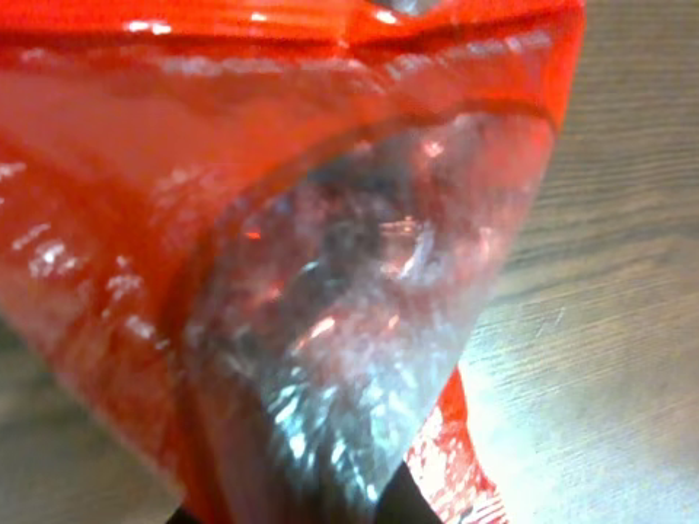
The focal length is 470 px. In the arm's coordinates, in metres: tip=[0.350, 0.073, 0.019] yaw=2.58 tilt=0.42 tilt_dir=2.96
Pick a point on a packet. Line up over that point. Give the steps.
Packet: pixel (217, 181)
Where the gripper would land: (262, 372)
Offset right in the image ≈ -0.009 m
Offset up in the image ≈ 0.048 m
Image right, in the arm's axes = (cos(yaw), sin(yaw)) = (cos(2.58), sin(2.58)) = (-0.846, 0.533)
Image up, in the arm's axes = (-sin(yaw), cos(yaw)) = (-0.533, -0.846)
Move = offset right × image right + offset up × image up = -0.009 × (-0.846, 0.533) + 0.048 × (-0.533, -0.846) = (-0.018, -0.045) m
Target = tip + move = (0.350, 0.073) + (-0.018, -0.045) = (0.332, 0.028) m
Length of the move = √((-0.018)² + (-0.045)²) = 0.048 m
Already lined up (within 0.02 m)? 0.048 ≥ 0.02, so no
